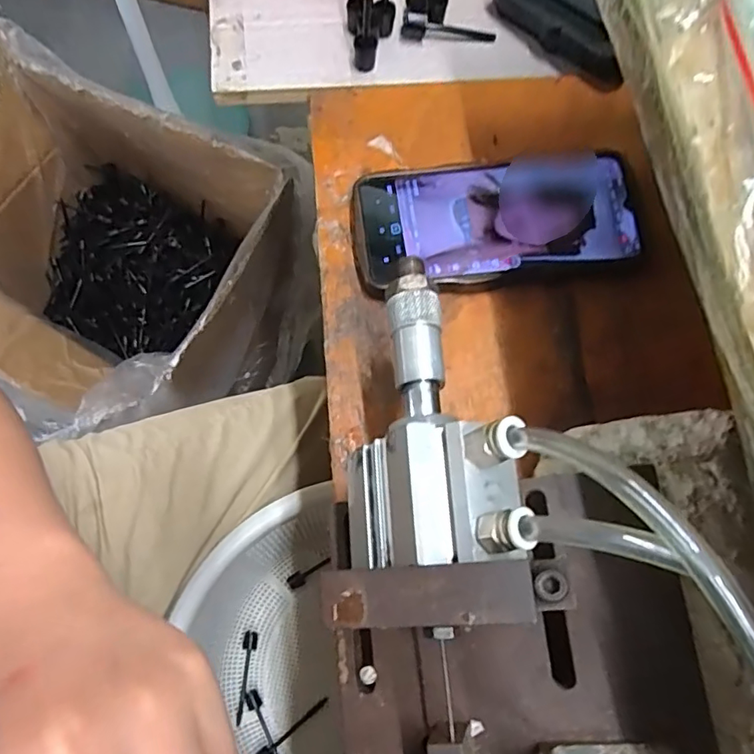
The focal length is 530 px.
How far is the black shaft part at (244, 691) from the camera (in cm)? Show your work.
Opposite edges: (248, 629), (240, 725)
Actual size across the line of sight ≈ 9.6 cm
Size in pixels = √((248 - 240)² + (725 - 629)²) = 96 px
Distance from the camera = focal length × actual size / size in pixels = 530 × 9.6 / 96 = 53.0 cm
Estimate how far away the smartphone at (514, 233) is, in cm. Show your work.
Opposite edges: (353, 240), (635, 209)
Actual size across the line of sight ≈ 16.7 cm
Size in pixels = √((635 - 353)² + (240 - 209)²) = 284 px
Distance from the camera = focal length × actual size / size in pixels = 530 × 16.7 / 284 = 31.2 cm
